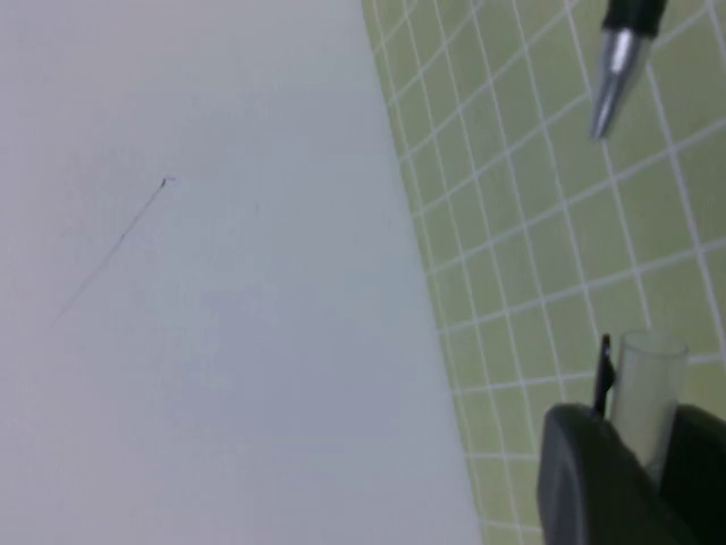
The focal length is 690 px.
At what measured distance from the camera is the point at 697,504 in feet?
0.328

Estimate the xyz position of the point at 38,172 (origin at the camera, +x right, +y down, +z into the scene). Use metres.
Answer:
(-0.211, -0.076, 0.456)

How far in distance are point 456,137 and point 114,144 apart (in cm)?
24.0

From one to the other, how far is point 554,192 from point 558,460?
0.325 meters

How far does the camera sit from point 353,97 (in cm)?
57.3

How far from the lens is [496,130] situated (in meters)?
0.448

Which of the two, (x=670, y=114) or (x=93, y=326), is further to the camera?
(x=93, y=326)

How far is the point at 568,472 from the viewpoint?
91 millimetres

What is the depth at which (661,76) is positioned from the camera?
1.065ft

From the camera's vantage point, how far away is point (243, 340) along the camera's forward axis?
1.611 ft

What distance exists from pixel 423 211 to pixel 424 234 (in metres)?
0.018

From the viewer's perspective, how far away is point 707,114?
0.306m

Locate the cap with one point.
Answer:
(643, 392)

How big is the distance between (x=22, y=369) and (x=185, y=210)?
0.150m

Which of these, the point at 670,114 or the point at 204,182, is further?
the point at 204,182

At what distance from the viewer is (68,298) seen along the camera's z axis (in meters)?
0.449

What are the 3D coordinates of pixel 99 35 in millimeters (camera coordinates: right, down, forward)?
(-183, -178, 491)
